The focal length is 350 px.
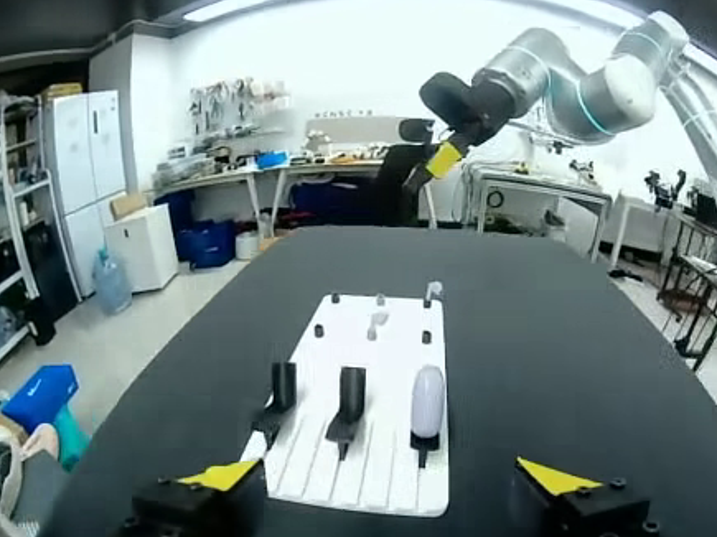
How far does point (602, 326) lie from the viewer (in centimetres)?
39.3

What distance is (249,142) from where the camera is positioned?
3.194 metres

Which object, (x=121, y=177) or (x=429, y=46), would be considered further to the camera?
(x=121, y=177)

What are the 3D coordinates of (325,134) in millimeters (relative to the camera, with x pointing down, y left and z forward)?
(-1243, 318, 3026)

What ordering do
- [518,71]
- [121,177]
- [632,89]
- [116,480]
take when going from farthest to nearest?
[121,177] → [518,71] → [632,89] → [116,480]

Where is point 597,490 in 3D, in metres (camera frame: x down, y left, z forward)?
(0.057, -0.064, 0.062)

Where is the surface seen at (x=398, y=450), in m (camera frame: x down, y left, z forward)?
(0.136, -0.028, 0.235)

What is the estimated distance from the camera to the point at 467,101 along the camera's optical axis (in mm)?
375

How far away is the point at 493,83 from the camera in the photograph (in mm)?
401

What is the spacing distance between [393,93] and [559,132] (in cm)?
273.4

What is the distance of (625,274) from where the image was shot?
2.466 m

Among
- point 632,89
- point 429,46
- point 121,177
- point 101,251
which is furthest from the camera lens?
point 121,177

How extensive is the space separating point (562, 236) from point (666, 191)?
111.0 cm

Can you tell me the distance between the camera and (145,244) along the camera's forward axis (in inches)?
89.17

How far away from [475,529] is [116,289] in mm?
2778

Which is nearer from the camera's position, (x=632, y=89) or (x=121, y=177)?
(x=632, y=89)

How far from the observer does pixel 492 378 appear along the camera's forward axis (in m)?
0.315

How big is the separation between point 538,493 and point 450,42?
10.964 ft

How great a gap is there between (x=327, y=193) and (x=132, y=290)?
1716 mm

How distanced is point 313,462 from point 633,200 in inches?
124.62

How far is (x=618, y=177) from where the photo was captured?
7.297ft

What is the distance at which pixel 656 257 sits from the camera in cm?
267.9
